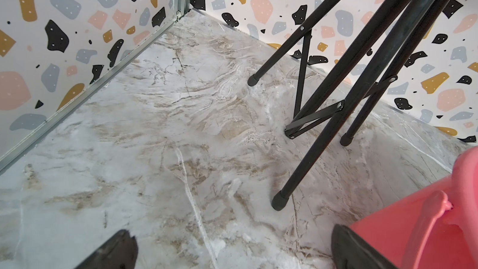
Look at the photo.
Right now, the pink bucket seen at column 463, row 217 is fifteen centimetres from the gripper tips.
